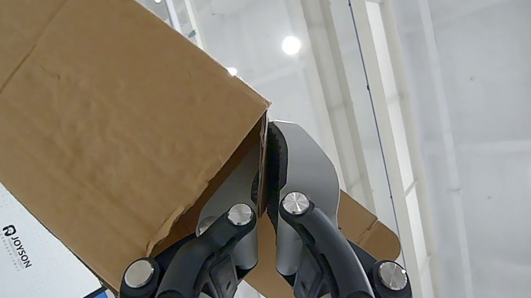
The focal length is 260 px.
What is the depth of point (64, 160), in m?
0.09
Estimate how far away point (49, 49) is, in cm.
10.8
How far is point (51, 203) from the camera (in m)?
0.09
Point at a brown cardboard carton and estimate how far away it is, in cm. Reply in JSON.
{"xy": [107, 123], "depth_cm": 9.6}
